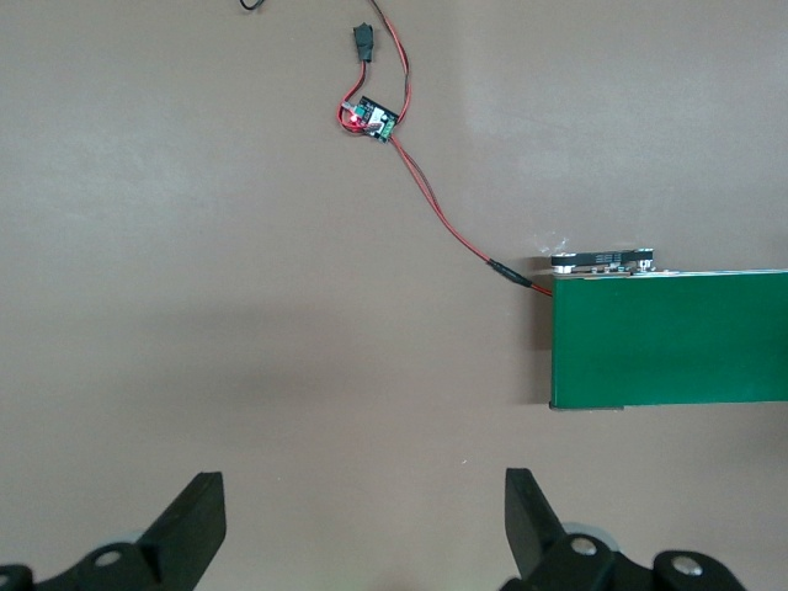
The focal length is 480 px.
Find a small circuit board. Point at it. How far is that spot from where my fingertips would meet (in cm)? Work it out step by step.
Where the fingertips would meet: at (367, 481), depth ≈ 16.4 cm
Small circuit board: at (382, 120), depth ≈ 55.1 cm
Ahead = object depth - fingertip depth = 55.1 - 16.4 = 38.7 cm
Right of the fingertips ≈ -0.8 cm
Down from the fingertips ≈ -27.2 cm
Distance = sqrt(ahead^2 + right^2 + down^2) = sqrt(38.7^2 + (-0.8)^2 + (-27.2)^2) = 47.3 cm
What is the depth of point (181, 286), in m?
0.605
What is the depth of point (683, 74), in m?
0.540
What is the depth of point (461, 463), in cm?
63.6
